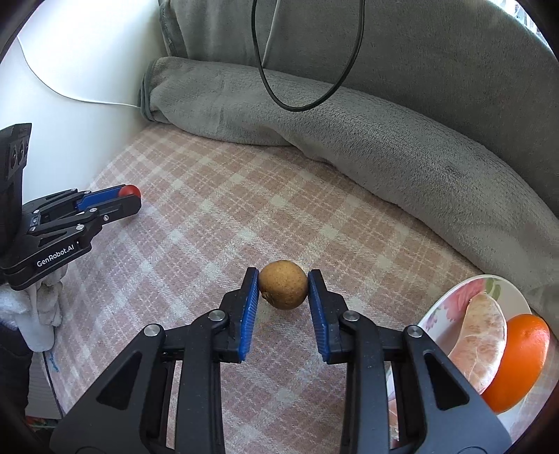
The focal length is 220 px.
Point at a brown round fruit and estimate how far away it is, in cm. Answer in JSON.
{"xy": [284, 285], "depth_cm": 10.5}
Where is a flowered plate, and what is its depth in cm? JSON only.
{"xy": [450, 304], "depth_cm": 9.5}
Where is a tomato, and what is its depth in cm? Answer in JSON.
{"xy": [131, 190], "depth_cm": 16.4}
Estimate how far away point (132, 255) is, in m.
0.160
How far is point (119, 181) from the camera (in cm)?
21.6
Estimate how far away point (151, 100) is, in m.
0.230
